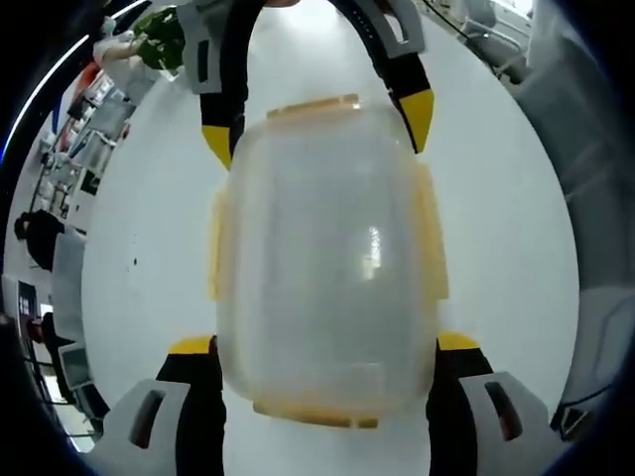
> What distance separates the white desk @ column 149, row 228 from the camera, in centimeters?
24.0 cm, roughly.
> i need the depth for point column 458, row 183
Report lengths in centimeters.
Looks like 15.1 cm.
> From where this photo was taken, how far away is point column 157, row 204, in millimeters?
Somewhere near 246 mm.
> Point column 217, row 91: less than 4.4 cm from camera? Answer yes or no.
No.
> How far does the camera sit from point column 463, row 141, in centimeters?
About 15.7 cm from the camera.
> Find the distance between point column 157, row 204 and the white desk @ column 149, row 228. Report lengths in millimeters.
roughly 38 mm
